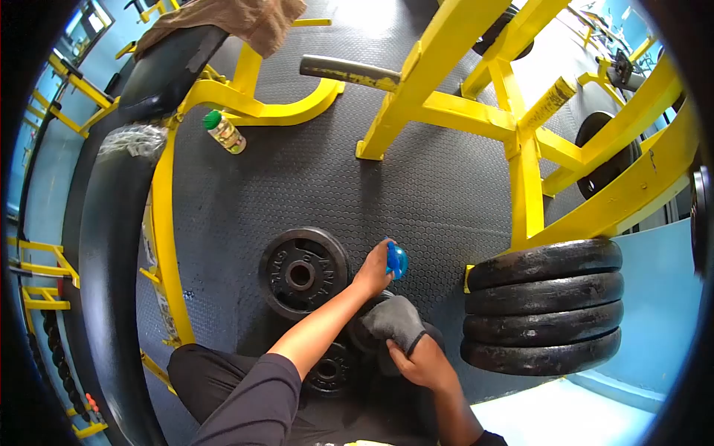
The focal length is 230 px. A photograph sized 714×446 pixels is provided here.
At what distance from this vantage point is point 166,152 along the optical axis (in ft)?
1.095

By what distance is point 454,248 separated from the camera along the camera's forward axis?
0.684m

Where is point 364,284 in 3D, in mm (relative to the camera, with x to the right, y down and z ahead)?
(12, 125, 475)

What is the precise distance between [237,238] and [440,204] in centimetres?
67.9

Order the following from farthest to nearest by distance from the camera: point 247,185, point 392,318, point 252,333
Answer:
point 247,185
point 252,333
point 392,318

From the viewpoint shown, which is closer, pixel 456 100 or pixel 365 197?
pixel 456 100

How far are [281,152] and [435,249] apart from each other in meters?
0.601

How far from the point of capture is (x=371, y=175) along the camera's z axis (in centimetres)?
72.2

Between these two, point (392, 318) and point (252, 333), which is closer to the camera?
point (392, 318)

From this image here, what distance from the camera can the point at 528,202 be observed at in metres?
0.404

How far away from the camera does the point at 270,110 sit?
2.252ft

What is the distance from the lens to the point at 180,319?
42.1 cm

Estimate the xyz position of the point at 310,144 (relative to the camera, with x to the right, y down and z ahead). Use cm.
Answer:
(-16.4, -27.8, 73.8)

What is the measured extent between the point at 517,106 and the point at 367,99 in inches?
21.55

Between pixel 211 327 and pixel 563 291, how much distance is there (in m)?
0.955

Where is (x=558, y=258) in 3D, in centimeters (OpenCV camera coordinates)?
(26.1, 4.3, 21.3)

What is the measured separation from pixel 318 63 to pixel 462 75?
78.3 centimetres

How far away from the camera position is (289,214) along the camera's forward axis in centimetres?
70.4

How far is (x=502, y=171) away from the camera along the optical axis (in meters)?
0.733

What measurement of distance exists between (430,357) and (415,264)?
0.389 m

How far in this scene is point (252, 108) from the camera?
63.3cm

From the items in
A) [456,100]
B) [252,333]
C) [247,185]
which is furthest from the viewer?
[247,185]

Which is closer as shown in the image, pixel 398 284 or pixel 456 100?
pixel 456 100
